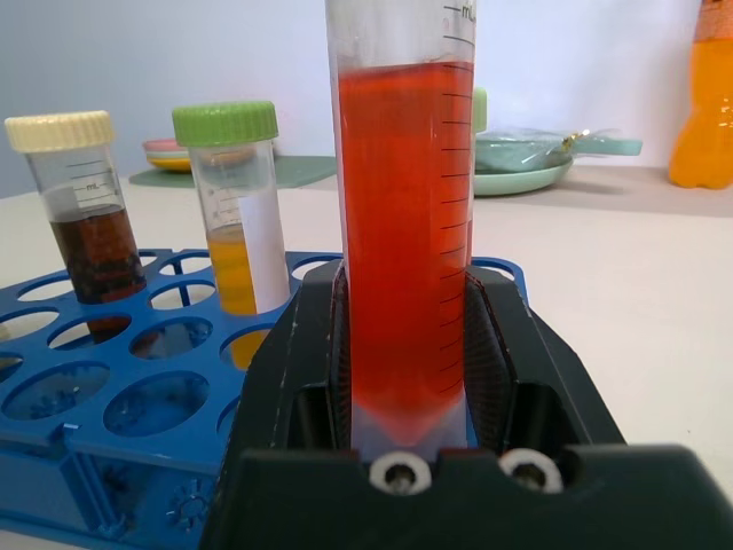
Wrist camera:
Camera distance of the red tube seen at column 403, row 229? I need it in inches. Maybe 3.5 in.
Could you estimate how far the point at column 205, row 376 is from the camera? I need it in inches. The point at column 205, row 376 sits about 5.4 in away.
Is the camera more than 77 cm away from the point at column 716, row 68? No
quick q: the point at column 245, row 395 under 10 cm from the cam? Yes
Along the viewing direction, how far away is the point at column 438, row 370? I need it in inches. That's 3.8 in.
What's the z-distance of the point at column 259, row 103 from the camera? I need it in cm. I'd estimate 15.3 cm.
